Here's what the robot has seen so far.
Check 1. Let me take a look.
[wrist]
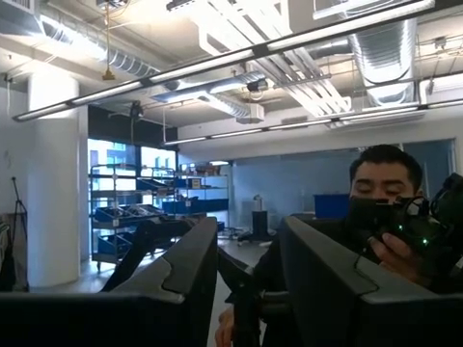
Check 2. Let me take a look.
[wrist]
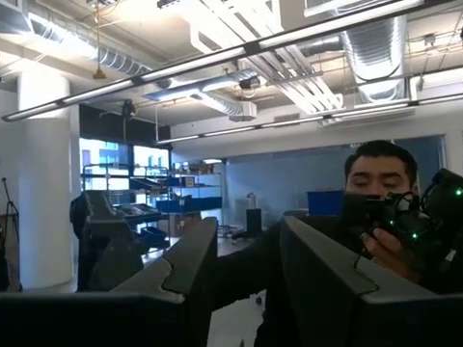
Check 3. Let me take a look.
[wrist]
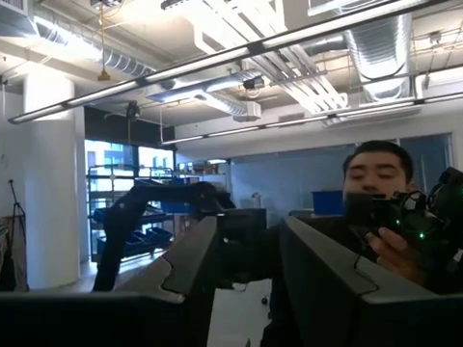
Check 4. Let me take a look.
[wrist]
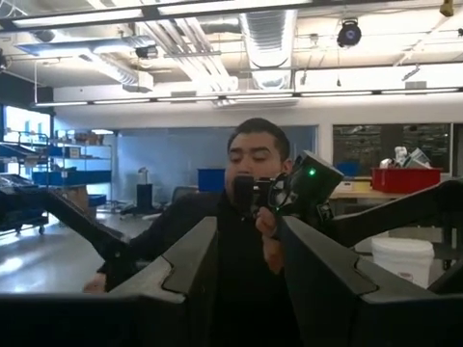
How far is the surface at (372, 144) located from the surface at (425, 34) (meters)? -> Around 1.67m
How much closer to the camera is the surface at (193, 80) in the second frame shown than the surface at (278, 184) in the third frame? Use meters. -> 1.30m
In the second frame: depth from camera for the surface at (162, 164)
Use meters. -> Around 5.56m
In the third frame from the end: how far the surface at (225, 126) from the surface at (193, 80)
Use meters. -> Around 1.74m
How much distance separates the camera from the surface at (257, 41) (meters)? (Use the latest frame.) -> Around 3.46m
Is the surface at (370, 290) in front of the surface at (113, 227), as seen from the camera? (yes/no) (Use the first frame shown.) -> Yes
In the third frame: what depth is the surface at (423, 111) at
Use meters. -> Around 4.66m
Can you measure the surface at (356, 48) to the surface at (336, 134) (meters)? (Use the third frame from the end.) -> Around 2.06m
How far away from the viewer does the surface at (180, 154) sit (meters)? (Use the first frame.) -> Around 5.86m
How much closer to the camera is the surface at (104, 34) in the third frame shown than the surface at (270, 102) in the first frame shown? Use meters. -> 1.98m
